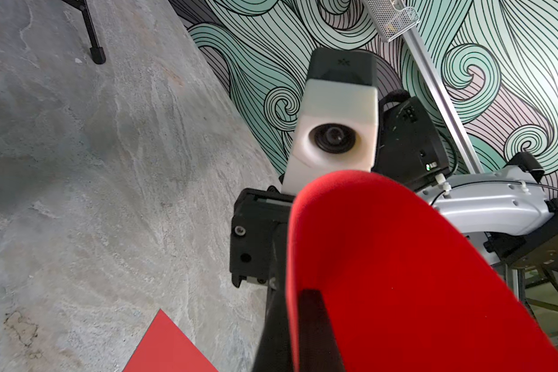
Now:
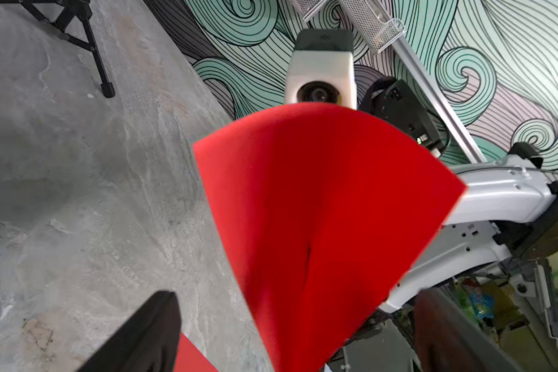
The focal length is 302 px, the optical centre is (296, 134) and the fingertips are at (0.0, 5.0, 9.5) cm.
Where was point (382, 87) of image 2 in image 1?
[395, 100]
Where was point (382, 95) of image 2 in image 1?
[394, 112]
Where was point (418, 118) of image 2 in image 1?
[430, 142]
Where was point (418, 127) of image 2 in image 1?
[429, 153]
